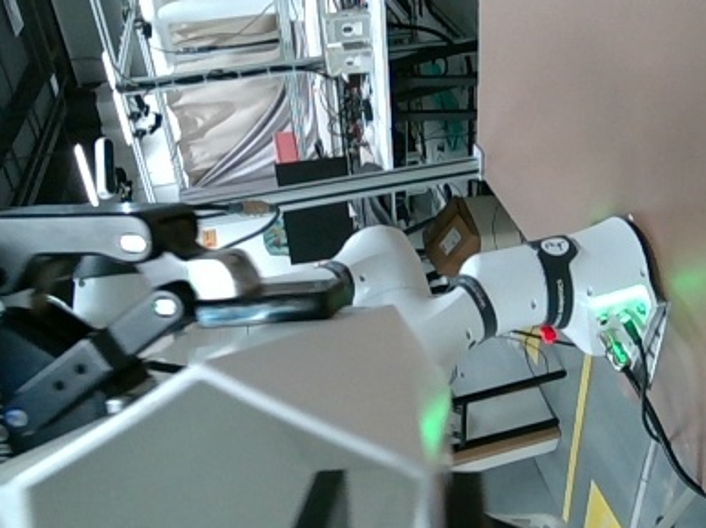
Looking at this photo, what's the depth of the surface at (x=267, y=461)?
approximately 167 millimetres
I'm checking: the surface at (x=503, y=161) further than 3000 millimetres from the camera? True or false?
false
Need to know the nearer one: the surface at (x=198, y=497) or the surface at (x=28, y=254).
the surface at (x=198, y=497)
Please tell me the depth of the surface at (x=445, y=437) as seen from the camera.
approximately 174 millimetres
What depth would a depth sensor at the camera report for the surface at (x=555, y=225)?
approximately 1220 millimetres
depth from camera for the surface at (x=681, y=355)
approximately 876 millimetres
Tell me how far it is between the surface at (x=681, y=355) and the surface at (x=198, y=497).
approximately 849 millimetres
